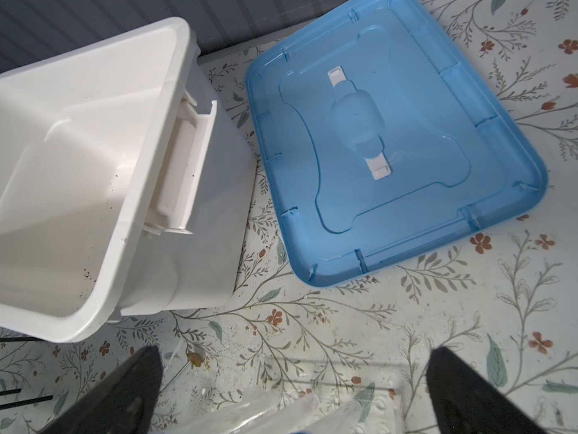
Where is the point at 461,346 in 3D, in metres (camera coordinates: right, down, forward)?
(0.143, 0.100, 0.230)

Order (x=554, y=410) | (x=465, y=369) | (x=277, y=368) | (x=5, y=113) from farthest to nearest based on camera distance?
(x=5, y=113)
(x=277, y=368)
(x=554, y=410)
(x=465, y=369)

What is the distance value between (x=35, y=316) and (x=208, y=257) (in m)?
0.12

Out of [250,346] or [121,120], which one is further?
[121,120]

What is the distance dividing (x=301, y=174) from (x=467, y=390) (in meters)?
0.27

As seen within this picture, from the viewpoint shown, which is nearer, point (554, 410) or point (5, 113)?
point (554, 410)

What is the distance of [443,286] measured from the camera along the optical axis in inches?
9.70

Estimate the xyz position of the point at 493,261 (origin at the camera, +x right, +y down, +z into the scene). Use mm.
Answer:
(178, 35, 237)

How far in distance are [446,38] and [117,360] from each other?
0.53 m

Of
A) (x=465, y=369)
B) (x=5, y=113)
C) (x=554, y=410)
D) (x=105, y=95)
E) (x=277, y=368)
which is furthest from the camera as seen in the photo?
(x=5, y=113)

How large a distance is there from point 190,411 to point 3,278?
265 millimetres

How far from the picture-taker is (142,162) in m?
0.18

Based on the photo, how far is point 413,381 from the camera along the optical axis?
235 mm

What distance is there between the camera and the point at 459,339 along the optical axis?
231 mm

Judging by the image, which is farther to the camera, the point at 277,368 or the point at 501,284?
the point at 277,368

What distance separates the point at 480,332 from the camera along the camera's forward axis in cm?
22.7

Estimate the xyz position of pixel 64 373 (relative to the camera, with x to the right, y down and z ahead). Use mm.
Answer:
(-300, 195, 384)

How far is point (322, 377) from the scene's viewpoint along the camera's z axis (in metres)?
0.26

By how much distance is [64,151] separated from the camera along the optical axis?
0.40 m

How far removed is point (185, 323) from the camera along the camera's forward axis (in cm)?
33.6

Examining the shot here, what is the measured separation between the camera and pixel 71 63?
0.28m

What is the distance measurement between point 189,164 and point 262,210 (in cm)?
15.0

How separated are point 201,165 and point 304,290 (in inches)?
6.50
